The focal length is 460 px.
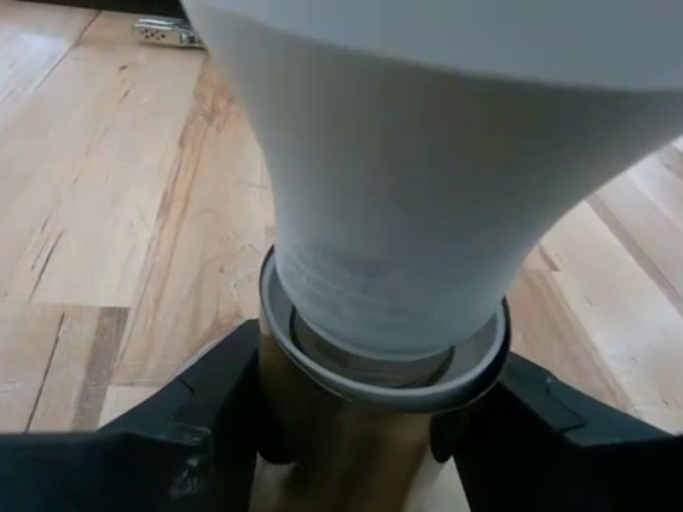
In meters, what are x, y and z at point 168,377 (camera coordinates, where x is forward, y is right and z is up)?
(0.120, -0.046, -0.033)

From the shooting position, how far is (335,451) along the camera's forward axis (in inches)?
2.94

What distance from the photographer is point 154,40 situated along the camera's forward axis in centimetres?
26.7

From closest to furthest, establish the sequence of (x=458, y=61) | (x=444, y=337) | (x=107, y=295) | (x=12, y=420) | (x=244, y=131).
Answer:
(x=458, y=61) < (x=444, y=337) < (x=12, y=420) < (x=107, y=295) < (x=244, y=131)

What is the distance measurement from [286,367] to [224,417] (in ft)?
0.044

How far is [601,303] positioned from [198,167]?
16.7 centimetres

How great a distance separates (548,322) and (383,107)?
5.78 inches

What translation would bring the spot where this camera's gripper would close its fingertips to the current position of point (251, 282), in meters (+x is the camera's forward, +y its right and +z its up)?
(0.040, -0.034, 0.011)

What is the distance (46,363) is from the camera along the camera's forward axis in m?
0.118

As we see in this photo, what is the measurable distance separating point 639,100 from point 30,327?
146 mm

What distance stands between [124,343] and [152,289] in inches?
0.83

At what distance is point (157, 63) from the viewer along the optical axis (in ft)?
0.824

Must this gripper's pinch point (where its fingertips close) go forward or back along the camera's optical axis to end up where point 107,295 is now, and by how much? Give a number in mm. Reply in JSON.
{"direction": "forward", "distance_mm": 27}

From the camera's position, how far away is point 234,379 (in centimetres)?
7.0

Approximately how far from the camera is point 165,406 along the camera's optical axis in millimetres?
62

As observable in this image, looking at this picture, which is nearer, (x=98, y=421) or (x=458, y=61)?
(x=458, y=61)

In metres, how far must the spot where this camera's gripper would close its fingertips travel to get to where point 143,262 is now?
0.082

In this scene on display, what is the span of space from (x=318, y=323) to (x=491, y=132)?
3.7cm

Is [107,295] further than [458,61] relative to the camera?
Yes

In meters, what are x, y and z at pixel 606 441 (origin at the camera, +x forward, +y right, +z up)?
(0.055, 0.031, -0.022)

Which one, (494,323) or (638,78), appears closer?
(638,78)

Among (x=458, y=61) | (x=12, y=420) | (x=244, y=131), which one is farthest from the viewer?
(x=244, y=131)

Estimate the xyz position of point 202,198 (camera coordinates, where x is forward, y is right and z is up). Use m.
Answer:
(0.177, -0.054, 0.022)

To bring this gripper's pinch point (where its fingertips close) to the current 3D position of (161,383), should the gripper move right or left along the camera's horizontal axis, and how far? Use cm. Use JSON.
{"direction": "left", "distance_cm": 5.2}

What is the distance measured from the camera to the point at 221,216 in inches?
6.74

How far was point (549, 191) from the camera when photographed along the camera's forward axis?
0.148ft

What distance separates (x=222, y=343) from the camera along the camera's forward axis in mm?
85
